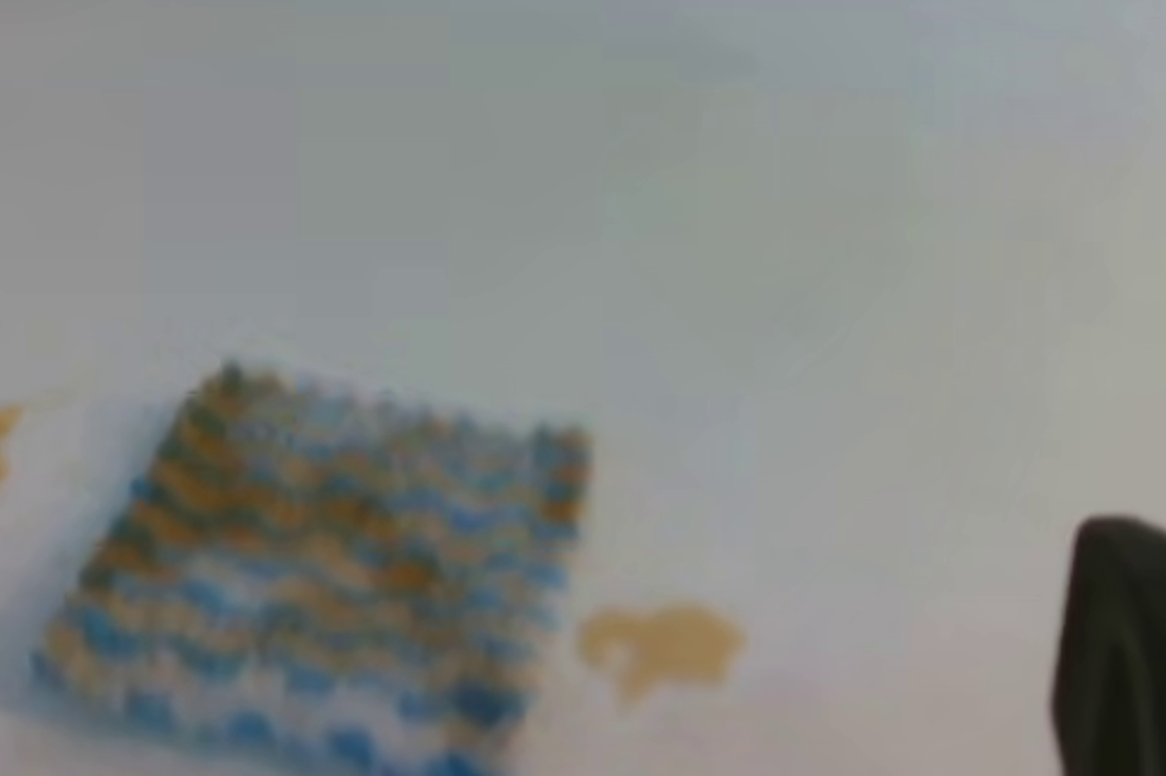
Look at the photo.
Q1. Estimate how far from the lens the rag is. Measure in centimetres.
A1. Approx. 33.7 cm

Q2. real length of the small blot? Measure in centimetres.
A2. Approx. 3.8 cm

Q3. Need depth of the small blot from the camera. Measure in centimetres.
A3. Approx. 34.2 cm

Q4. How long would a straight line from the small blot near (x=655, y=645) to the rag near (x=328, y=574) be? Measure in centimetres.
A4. Approx. 7.8 cm

